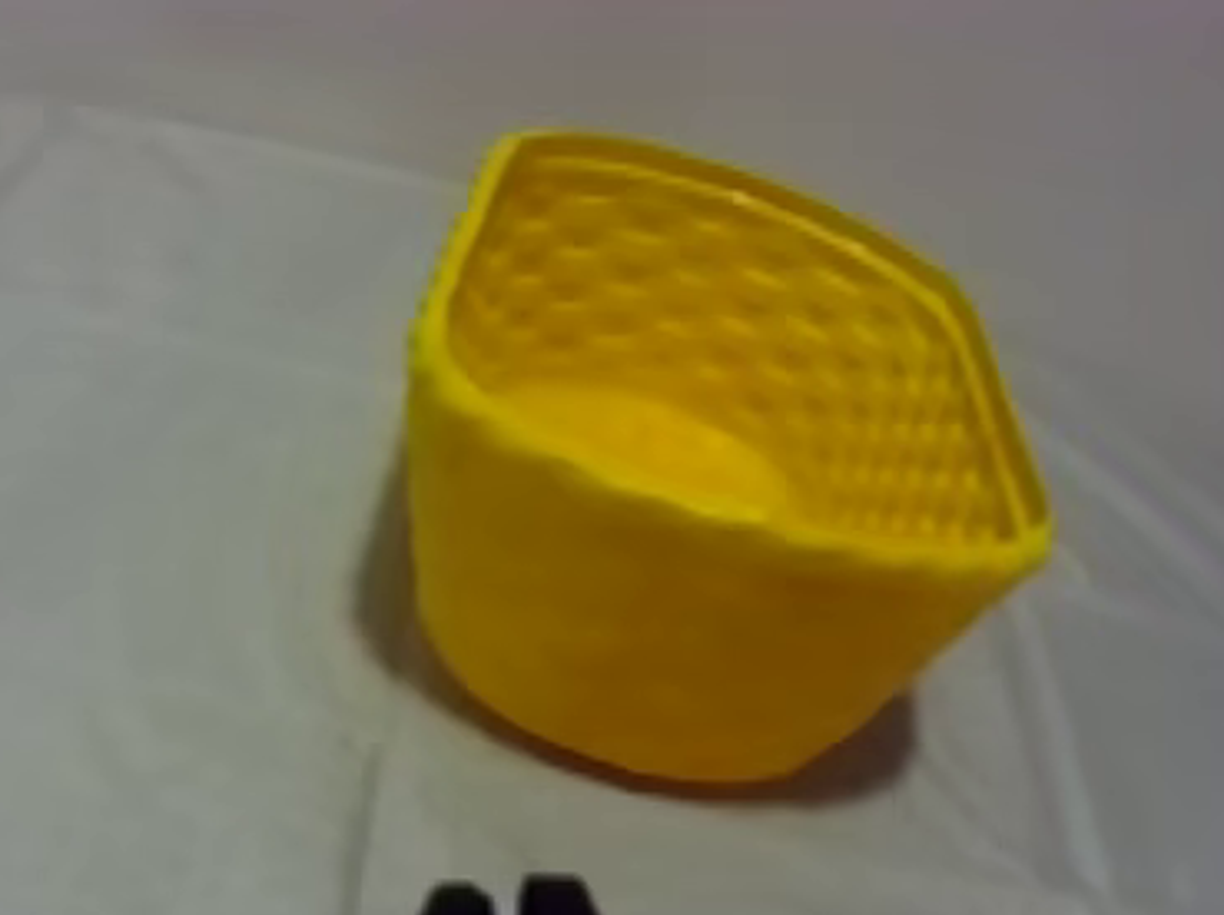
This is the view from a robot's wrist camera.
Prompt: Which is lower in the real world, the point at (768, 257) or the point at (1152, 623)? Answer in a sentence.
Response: It's the point at (1152, 623).

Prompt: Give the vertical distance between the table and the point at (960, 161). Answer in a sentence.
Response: Its height is 85 mm.

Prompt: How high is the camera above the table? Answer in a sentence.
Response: The camera is at 270 mm.

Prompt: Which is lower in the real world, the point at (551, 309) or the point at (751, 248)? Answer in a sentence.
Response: The point at (551, 309) is lower.

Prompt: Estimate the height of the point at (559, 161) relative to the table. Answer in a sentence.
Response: It's 97 mm up.

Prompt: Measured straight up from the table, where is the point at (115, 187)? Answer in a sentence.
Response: Its height is 0 mm.

